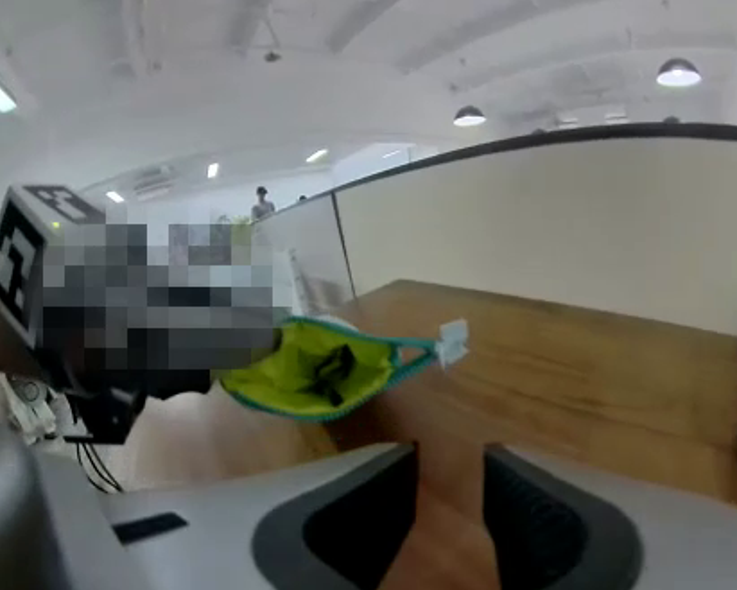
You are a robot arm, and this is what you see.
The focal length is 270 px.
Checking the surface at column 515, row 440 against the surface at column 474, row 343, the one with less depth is the surface at column 515, row 440.
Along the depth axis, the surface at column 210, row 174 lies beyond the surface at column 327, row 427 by 3.59 m.
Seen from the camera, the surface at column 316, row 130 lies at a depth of 3.91 m.
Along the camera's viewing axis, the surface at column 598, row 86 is 3.04 m out.
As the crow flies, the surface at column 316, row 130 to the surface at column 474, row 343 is 4.51 m.
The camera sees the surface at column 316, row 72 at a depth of 3.46 m.
